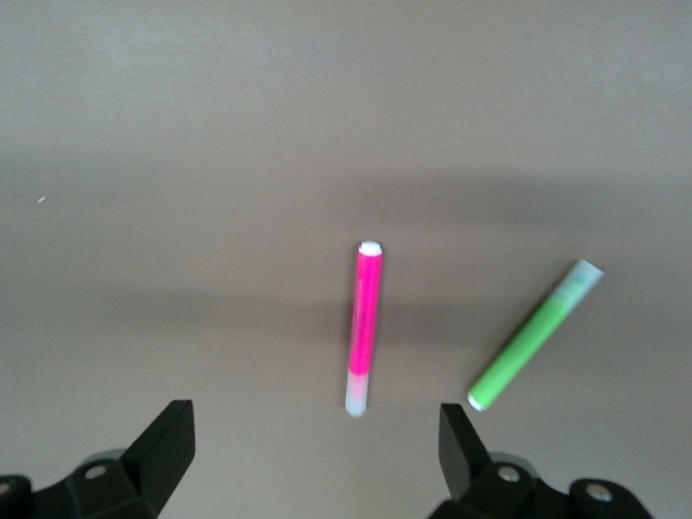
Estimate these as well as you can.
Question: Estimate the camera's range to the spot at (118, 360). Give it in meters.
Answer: Around 0.309 m.

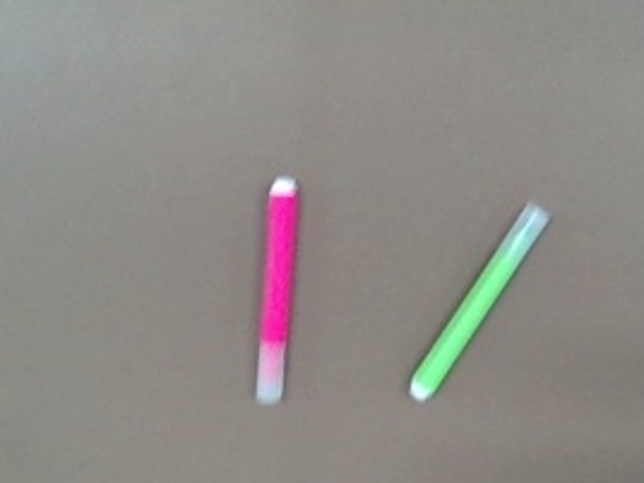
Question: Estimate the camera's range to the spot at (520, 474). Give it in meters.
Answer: Around 0.568 m.

